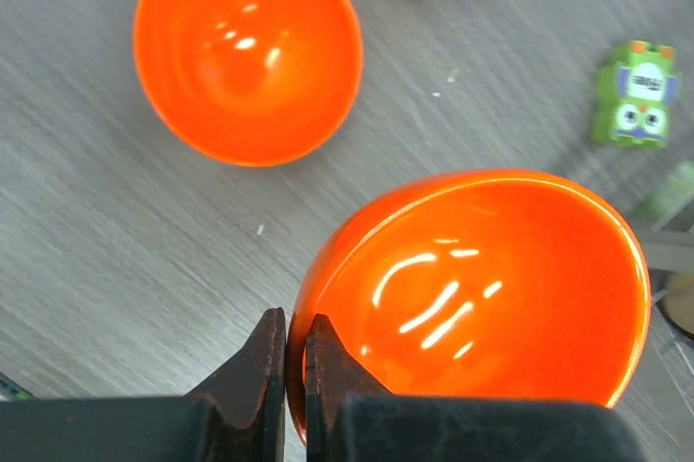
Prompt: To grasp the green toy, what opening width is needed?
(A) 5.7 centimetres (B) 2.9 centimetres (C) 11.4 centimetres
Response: A

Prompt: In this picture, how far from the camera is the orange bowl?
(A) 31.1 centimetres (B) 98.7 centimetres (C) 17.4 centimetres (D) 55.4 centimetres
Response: C

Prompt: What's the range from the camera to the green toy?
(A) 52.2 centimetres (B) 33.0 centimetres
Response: B

